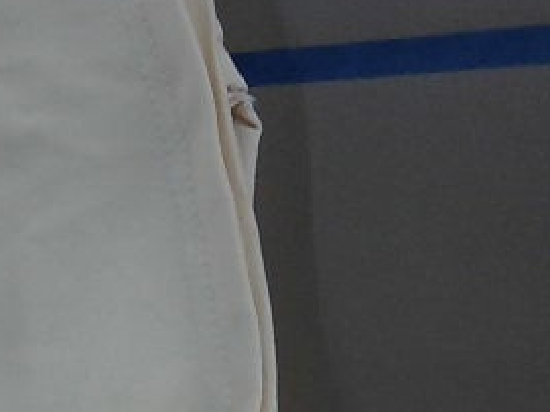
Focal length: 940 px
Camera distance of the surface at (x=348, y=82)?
26.4 centimetres.
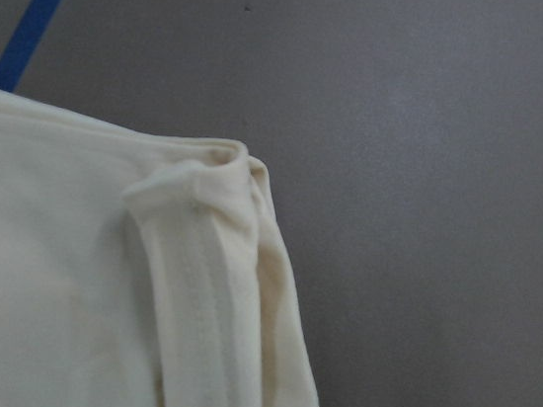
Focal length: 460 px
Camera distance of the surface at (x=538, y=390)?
17.5 centimetres.
